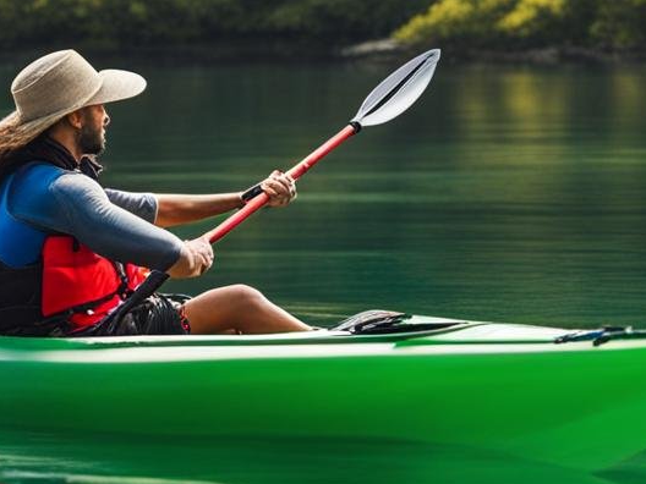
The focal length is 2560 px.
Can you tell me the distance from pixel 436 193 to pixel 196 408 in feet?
42.2

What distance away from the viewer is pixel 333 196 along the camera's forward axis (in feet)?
71.5

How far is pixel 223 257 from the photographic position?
1685 centimetres

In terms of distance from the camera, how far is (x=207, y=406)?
903 centimetres

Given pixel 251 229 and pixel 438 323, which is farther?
pixel 251 229

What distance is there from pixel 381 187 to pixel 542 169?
2.35 metres

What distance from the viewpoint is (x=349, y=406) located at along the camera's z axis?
8.84 metres

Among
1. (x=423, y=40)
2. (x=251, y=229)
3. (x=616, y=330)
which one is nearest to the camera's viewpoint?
(x=616, y=330)

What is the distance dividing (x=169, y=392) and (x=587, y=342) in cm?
154

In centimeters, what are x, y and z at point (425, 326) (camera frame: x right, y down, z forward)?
(36, 30, 901)

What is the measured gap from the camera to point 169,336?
9148mm

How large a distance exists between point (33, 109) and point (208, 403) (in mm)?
1207

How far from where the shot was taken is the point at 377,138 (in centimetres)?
3093

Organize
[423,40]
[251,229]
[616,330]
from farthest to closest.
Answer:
[423,40]
[251,229]
[616,330]

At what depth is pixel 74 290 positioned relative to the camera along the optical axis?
9.30 meters

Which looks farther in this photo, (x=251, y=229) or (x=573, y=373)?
(x=251, y=229)

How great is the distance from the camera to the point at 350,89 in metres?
46.0

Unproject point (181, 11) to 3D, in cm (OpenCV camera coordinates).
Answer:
(-385, -628, 6951)

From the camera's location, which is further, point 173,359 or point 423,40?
point 423,40

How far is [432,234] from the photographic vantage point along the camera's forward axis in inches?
710

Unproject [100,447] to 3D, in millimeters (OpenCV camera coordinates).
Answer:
(-795, 737, 9180)

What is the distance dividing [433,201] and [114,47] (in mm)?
49570

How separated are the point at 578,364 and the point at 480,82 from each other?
4203 centimetres
